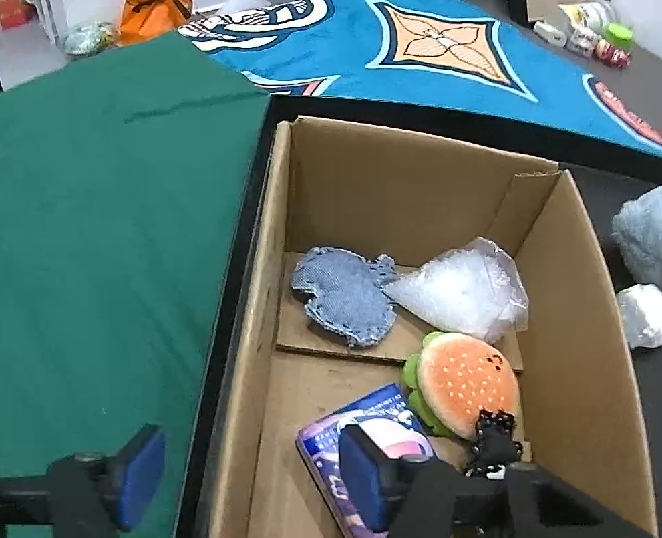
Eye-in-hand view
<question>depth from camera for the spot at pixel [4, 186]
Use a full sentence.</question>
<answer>The spot at pixel [4, 186] is at a depth of 32.2 centimetres.</answer>
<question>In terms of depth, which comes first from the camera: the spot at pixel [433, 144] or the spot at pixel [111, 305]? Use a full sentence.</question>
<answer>Between the spot at pixel [433, 144] and the spot at pixel [111, 305], the lens is nearest to the spot at pixel [433, 144].</answer>
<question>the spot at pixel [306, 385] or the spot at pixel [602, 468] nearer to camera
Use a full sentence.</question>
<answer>Of the spot at pixel [306, 385] and the spot at pixel [602, 468], nearest the camera position is the spot at pixel [602, 468].</answer>
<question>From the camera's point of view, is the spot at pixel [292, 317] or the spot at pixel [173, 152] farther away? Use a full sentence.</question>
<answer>Seen from the camera, of the spot at pixel [173, 152] and the spot at pixel [292, 317] the further one is the spot at pixel [173, 152].</answer>
